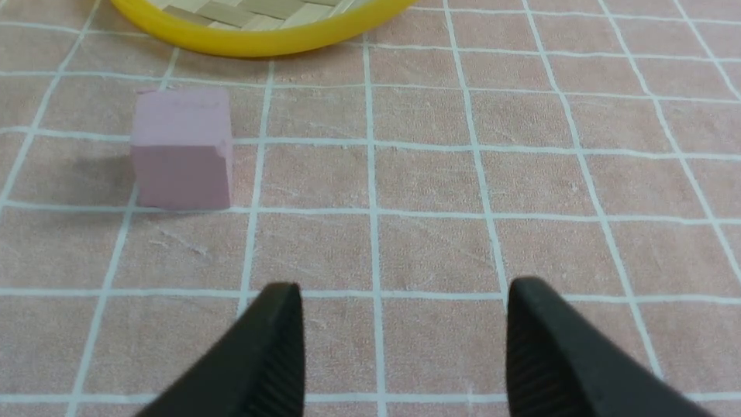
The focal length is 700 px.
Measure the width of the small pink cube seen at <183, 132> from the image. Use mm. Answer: 37
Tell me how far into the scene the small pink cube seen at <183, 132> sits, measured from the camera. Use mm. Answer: 264
